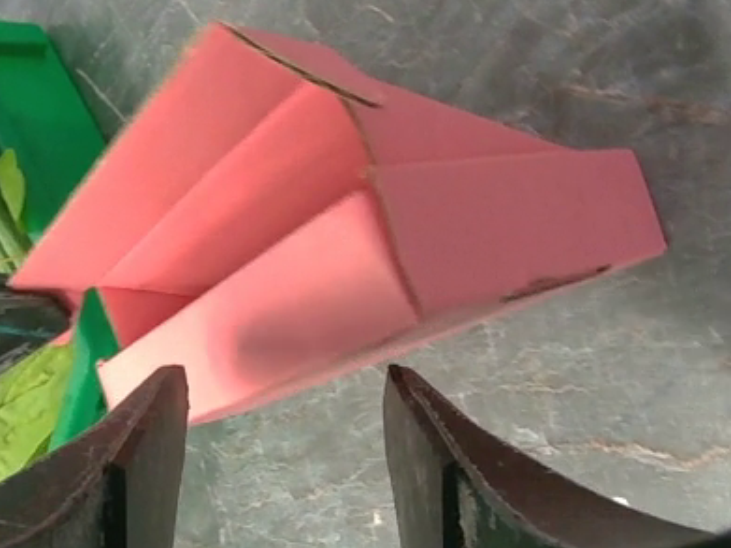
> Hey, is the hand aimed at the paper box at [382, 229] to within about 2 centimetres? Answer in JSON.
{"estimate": false}
